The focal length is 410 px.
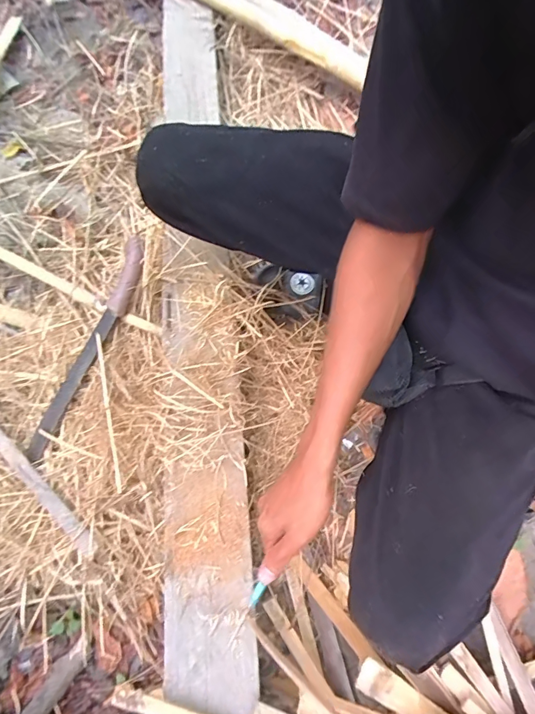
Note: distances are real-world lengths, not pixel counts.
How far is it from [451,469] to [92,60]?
1052mm

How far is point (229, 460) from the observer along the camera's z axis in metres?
0.556

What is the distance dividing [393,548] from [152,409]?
13.67 inches

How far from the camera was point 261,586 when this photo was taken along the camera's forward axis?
39.7 cm

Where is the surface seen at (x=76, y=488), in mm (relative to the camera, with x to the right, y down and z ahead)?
(-304, 208, 652)

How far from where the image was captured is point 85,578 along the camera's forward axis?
60.4cm

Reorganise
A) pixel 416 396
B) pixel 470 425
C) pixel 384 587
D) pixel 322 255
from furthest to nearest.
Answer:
pixel 322 255 > pixel 416 396 > pixel 470 425 > pixel 384 587

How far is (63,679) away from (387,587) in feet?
1.861

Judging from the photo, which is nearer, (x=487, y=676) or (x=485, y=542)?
(x=485, y=542)

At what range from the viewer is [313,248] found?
20.87 inches

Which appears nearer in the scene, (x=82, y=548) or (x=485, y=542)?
(x=485, y=542)

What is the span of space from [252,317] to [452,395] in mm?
310

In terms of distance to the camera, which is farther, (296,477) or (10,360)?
(10,360)

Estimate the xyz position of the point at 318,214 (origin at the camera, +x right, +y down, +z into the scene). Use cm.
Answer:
(6.4, -17.7, 51.1)

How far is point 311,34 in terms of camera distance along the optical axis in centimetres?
85.9

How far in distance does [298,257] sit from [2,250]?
1.957ft

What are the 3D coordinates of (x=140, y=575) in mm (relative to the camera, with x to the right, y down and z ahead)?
(-199, 344, 647)

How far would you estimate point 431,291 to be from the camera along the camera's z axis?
40.6cm

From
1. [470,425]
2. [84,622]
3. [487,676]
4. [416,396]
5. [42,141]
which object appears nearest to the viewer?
[470,425]

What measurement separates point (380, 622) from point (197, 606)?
0.240 m

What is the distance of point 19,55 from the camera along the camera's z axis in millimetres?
899

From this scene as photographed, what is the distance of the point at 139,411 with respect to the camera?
0.575m

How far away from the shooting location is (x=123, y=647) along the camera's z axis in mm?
661
